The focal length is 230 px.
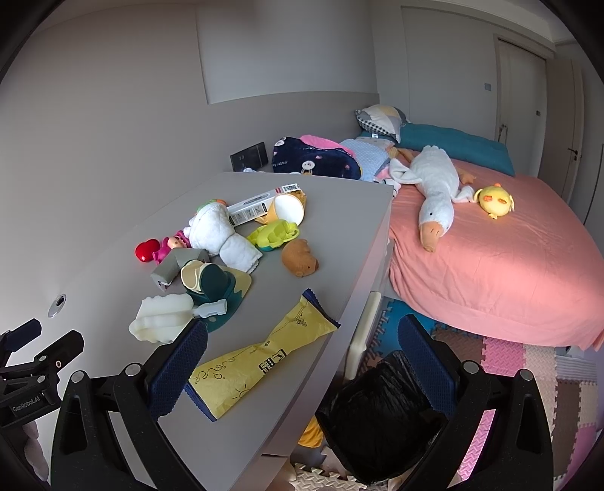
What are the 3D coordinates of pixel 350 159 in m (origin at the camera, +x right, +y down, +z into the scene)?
(0.155, -0.299, 0.687)

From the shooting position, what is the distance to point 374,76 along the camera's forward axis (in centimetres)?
198.0

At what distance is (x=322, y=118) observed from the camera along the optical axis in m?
1.141

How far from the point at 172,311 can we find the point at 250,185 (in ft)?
1.242

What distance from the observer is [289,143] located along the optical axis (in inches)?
28.86

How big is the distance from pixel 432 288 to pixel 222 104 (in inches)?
39.56

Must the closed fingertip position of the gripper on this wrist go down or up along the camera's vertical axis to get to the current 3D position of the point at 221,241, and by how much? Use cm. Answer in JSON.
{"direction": "up", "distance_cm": 5.2}

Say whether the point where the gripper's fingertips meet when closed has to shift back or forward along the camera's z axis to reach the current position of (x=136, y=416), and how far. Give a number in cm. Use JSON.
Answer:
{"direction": "back", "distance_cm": 9.0}

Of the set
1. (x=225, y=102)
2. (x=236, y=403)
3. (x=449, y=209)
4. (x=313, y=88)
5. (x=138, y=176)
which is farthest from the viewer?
(x=313, y=88)

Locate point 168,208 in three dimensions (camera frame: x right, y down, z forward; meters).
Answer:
(-0.326, -0.110, 0.490)

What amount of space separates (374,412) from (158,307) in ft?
2.588

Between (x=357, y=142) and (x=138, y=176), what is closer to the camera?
(x=138, y=176)

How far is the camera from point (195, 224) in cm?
28.0

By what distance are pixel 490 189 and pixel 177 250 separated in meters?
1.241

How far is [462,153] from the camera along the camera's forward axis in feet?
4.592

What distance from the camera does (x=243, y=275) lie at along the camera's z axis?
0.879 feet

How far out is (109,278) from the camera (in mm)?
300

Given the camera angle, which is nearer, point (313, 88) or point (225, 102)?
point (225, 102)

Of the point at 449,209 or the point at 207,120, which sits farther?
the point at 449,209

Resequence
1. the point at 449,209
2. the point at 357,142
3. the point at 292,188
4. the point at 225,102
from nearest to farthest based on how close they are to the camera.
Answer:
the point at 292,188
the point at 225,102
the point at 449,209
the point at 357,142

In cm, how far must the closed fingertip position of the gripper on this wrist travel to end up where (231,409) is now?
11.2

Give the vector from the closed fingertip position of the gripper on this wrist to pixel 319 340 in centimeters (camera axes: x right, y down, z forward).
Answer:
(1.5, 4.3, 7.3)

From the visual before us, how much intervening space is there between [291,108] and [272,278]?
89.3 cm

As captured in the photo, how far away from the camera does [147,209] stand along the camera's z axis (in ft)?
1.521

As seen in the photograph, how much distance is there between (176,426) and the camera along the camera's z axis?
0.137 m

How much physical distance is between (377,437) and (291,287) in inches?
28.78

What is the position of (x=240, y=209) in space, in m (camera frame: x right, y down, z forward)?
(-0.096, -0.070, 0.351)
